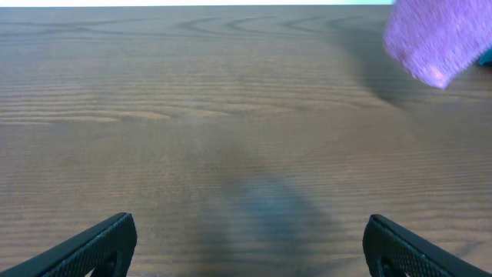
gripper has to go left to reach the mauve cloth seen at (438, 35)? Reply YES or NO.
NO
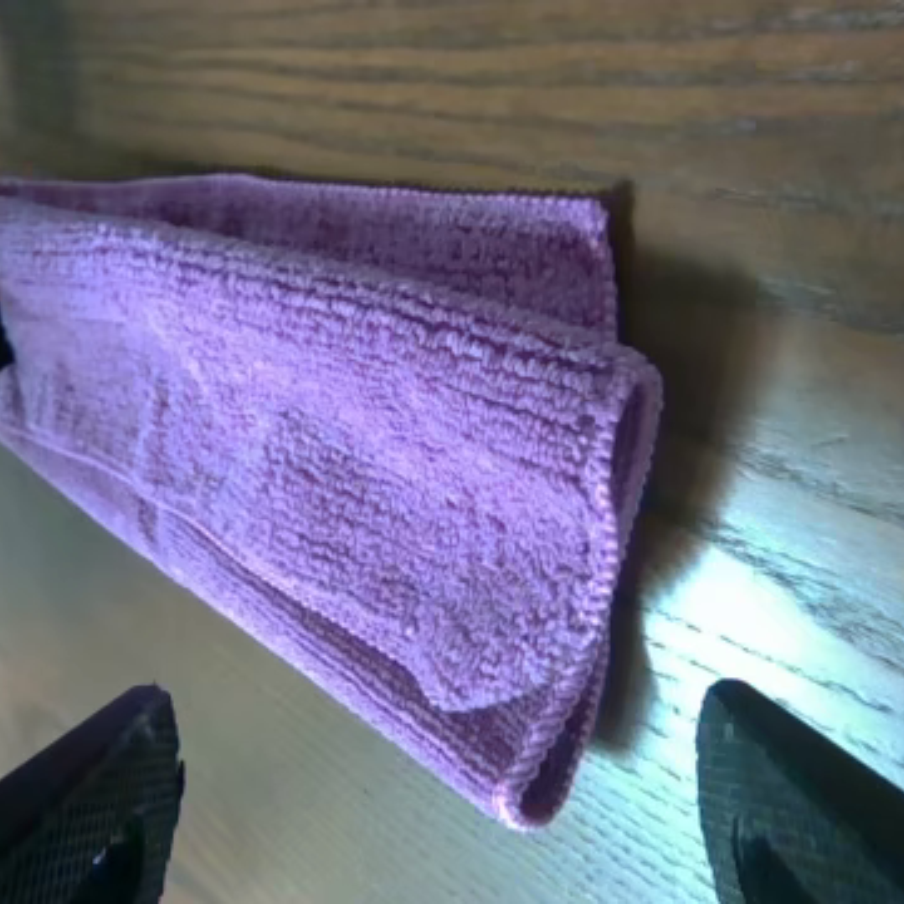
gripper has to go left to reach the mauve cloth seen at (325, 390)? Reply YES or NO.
YES
